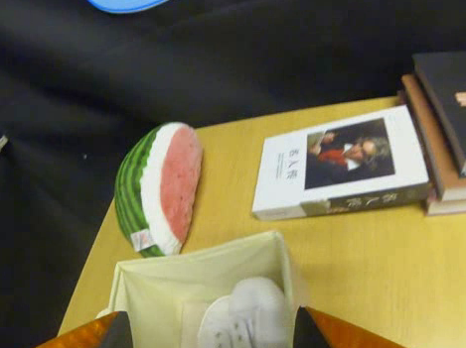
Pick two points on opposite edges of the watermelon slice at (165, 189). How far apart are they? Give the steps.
Actual size ≈ 14.8 cm
Opposite edges: (117, 181), (194, 195)
Apparent size = sqrt((194 - 117)^2 + (195 - 181)^2) = 78 px
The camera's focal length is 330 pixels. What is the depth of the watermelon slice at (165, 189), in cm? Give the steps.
Distance from the camera = focal length * actual size / apparent size = 330 * 14.8 / 78 = 62.6 cm
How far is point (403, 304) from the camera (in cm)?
35.9
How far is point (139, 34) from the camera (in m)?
0.68
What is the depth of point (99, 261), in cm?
69.4
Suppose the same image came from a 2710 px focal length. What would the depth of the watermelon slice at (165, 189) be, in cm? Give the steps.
Distance from the camera = focal length * actual size / apparent size = 2710 * 14.8 / 78 = 514.2 cm
